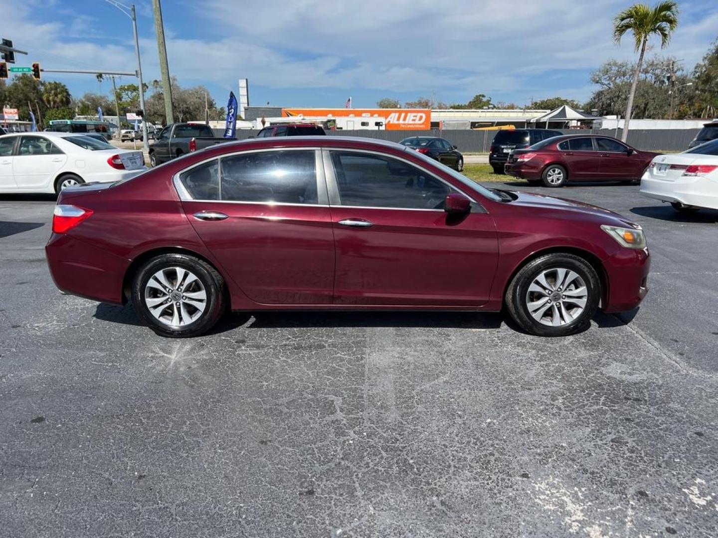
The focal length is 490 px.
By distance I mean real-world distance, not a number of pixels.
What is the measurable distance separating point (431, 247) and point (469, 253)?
0.31m

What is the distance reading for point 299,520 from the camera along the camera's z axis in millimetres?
2180

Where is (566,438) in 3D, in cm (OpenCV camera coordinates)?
(117, 96, 275)

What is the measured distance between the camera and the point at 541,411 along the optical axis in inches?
119

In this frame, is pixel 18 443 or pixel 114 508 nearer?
pixel 114 508

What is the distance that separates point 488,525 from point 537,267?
88.2 inches

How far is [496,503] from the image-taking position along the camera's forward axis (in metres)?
2.28

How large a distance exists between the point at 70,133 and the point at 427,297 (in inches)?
438

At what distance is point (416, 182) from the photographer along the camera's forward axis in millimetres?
3893

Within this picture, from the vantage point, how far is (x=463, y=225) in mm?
3807

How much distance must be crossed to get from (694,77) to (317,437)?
80125 mm

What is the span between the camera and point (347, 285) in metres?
3.87

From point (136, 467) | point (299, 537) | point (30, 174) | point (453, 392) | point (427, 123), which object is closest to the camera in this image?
point (299, 537)

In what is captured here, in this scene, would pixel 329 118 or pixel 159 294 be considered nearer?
pixel 159 294

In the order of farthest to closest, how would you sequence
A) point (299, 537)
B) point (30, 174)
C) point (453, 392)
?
1. point (30, 174)
2. point (453, 392)
3. point (299, 537)

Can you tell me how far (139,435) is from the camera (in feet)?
9.09

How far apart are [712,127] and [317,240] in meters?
18.5

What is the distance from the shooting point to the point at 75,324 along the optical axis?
435 cm

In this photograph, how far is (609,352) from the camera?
12.5 feet

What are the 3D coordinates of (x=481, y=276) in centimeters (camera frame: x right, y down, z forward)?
(98, 6, 388)

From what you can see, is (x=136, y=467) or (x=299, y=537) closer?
(x=299, y=537)

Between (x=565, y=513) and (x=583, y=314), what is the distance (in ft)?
6.97

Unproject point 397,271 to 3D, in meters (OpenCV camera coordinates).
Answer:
(0.30, 0.02, 3.82)
